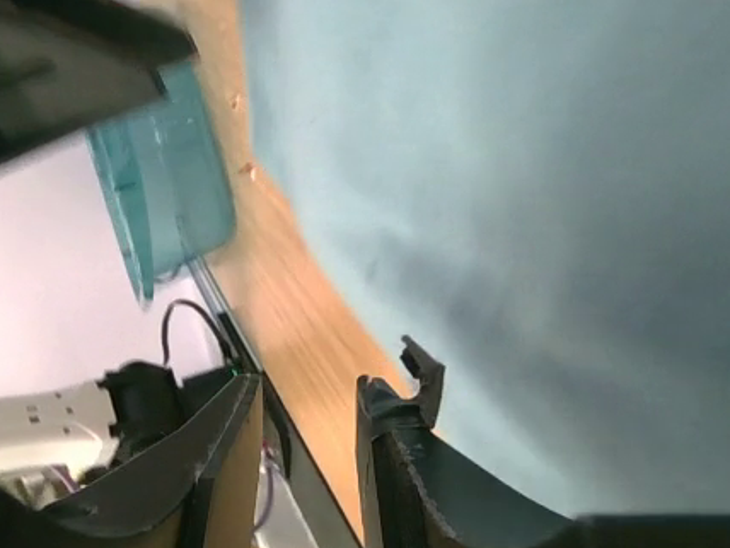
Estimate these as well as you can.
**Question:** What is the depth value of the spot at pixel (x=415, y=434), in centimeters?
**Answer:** about 10.5 centimeters

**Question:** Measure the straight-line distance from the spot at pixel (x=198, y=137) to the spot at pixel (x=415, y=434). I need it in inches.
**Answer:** about 16.9 inches

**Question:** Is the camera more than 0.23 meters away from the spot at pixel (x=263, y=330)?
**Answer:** yes

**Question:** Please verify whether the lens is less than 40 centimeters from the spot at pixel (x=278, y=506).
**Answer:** no

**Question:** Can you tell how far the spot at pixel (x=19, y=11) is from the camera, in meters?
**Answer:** about 0.209 meters

